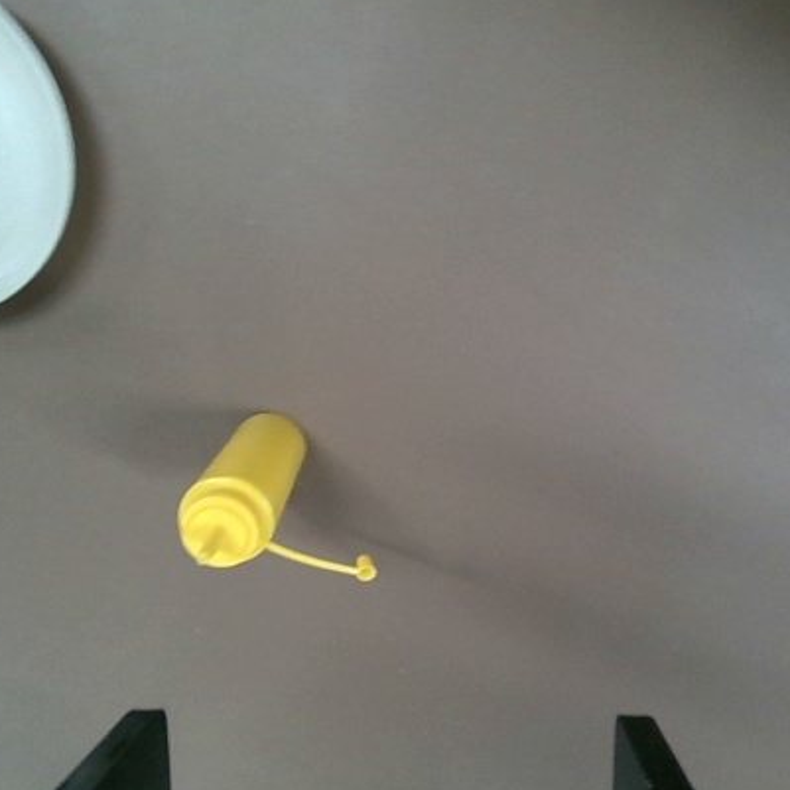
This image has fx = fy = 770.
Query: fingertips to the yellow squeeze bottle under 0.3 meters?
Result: Yes.
